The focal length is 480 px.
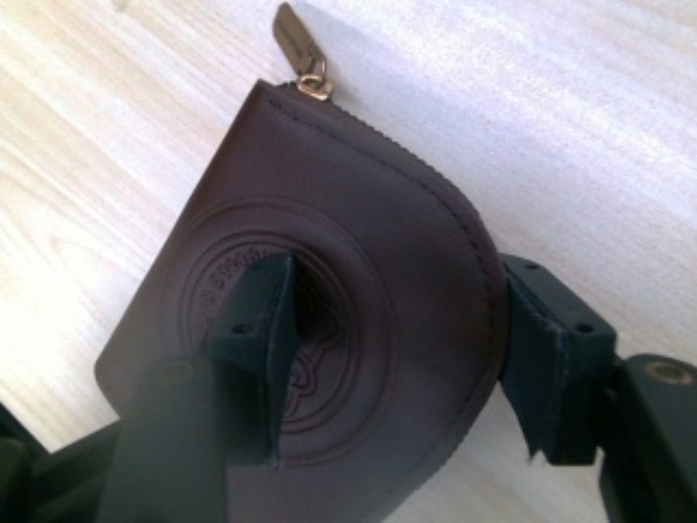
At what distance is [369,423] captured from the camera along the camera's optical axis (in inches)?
3.55

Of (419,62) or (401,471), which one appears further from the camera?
(419,62)

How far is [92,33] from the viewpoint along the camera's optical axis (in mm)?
148

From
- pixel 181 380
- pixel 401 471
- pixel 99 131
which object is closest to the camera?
pixel 181 380

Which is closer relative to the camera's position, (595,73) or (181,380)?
(181,380)

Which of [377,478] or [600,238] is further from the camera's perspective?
[600,238]

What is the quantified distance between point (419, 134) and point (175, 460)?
0.320 feet

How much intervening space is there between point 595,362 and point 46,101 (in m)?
0.18

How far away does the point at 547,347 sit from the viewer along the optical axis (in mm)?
71

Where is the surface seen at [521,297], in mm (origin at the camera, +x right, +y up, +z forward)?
(29, -6, 80)

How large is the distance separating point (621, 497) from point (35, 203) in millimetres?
185

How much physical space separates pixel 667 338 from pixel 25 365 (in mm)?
208

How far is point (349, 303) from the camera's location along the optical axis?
88 millimetres

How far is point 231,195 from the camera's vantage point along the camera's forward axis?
0.09 metres

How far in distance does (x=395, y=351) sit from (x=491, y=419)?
58 mm

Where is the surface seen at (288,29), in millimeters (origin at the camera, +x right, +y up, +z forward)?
(-16, 61, 125)

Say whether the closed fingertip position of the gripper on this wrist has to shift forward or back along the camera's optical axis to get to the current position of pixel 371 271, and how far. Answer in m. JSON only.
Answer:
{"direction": "back", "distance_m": 0.026}

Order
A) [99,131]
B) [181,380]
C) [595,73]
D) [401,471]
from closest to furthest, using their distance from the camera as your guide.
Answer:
[181,380], [401,471], [595,73], [99,131]

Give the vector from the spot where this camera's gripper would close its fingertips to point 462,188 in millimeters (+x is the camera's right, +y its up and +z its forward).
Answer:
(21, 25, 9)

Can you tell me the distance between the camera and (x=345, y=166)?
8.6cm

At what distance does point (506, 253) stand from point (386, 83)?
0.05 meters

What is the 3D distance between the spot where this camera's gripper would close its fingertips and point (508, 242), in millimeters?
35

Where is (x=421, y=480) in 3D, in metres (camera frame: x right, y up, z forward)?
(0.014, -0.042, 0.090)

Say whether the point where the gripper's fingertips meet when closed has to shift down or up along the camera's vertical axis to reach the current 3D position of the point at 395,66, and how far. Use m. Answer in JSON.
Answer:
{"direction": "up", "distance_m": 0.057}

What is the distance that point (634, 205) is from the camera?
4.38 inches

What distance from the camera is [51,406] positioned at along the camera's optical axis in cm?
17.3

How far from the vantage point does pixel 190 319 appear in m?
0.10
